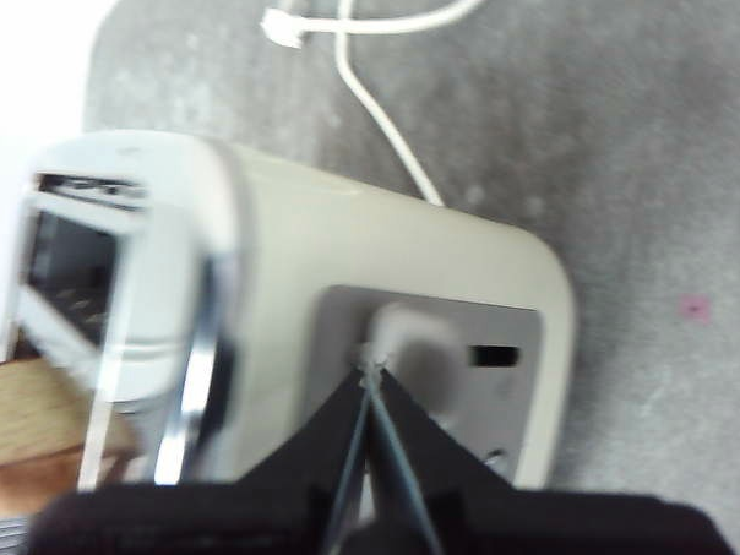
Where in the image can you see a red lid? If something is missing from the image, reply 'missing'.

missing

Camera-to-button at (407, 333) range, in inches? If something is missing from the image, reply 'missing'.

I'd say 6 inches.

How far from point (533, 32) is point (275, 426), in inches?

10 inches

